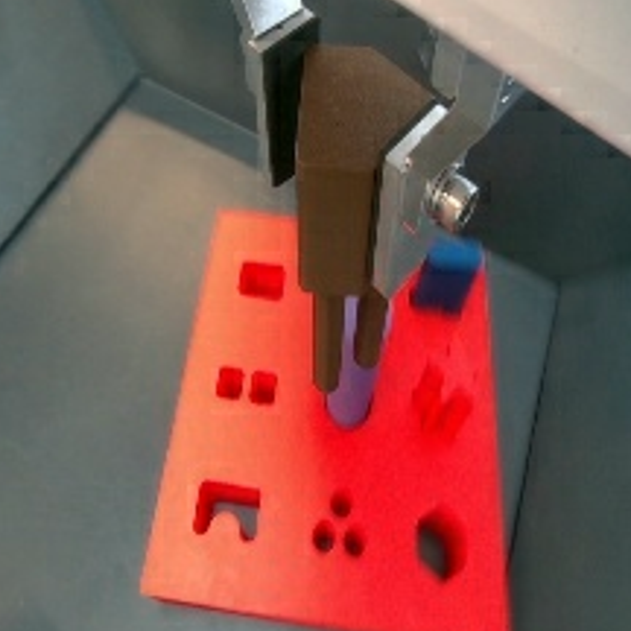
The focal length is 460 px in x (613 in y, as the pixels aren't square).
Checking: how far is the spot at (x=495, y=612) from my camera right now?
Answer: I'd estimate 28.7 cm.
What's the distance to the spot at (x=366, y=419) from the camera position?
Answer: Close to 33.1 cm.
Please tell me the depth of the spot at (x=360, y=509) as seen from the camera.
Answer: 30.8 cm.
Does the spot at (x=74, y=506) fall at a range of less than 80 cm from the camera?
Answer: Yes
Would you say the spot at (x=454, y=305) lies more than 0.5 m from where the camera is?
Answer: No
